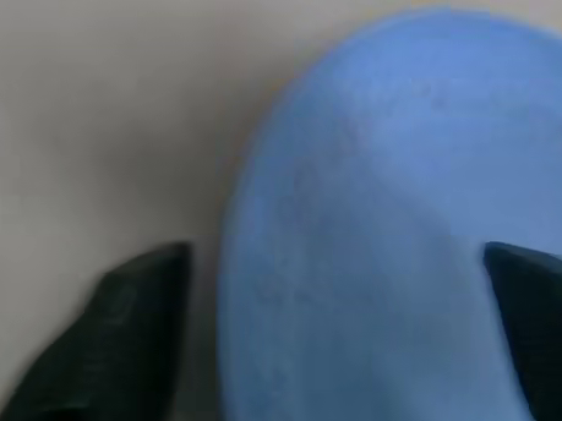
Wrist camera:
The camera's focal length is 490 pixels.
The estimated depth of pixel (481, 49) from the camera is 14.1 centimeters.
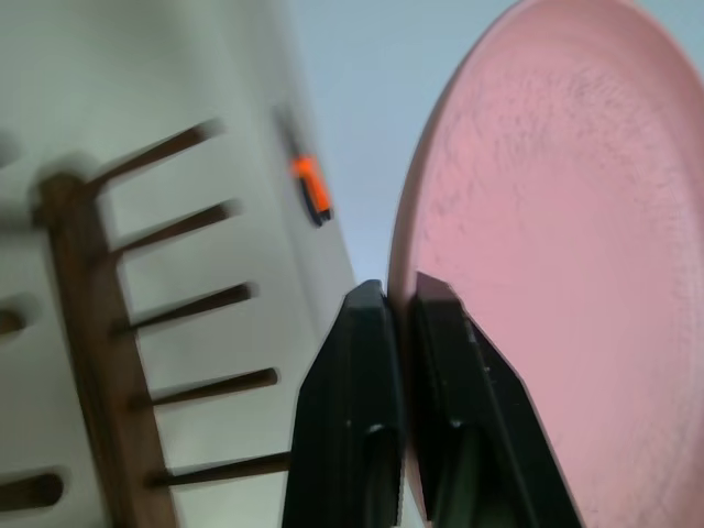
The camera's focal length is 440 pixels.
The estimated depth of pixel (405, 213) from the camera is 8.7 centimeters.
